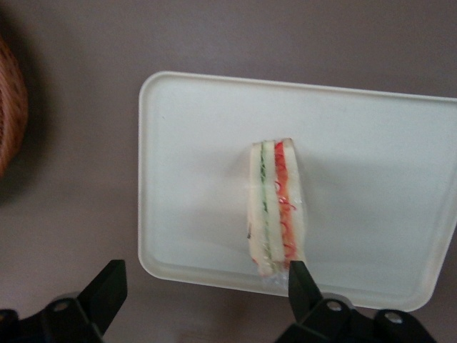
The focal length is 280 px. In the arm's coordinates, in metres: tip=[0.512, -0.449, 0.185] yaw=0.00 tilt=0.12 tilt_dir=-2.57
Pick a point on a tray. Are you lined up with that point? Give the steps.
Tray: pixel (192, 179)
Where the gripper would land: (235, 183)
Error right in the image ≈ -0.053 m
Error up in the image ≈ 0.004 m
Image right, in the arm's axes = (cos(yaw), sin(yaw)) = (cos(0.00), sin(0.00)) = (1.000, 0.000)
Image up, in the arm's axes = (-sin(yaw), cos(yaw)) = (0.000, 1.000)
Move = error right × image right + error up × image up = -0.053 × (1.000, 0.000) + 0.004 × (0.000, 1.000) = (-0.053, 0.004) m
Goal = tip + move = (0.512, -0.449) + (-0.053, 0.004) = (0.459, -0.445) m
Distance to move = √((-0.053)² + 0.004²) = 0.053 m
Lined up (within 0.02 m)? 0.053 ≥ 0.02, so no
